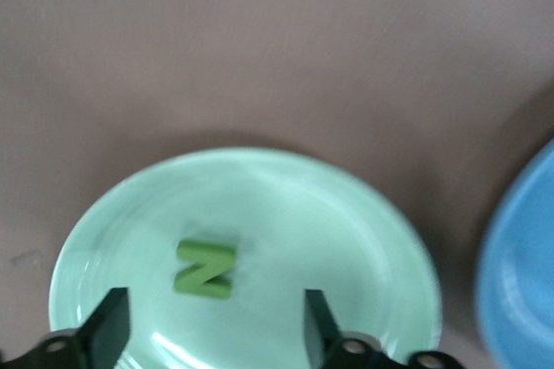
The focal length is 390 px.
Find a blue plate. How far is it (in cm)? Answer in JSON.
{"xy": [515, 278], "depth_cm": 20.0}
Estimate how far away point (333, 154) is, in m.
0.191
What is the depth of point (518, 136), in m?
0.185
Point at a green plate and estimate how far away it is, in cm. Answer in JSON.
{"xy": [303, 225], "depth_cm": 19.8}
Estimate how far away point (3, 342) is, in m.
0.237
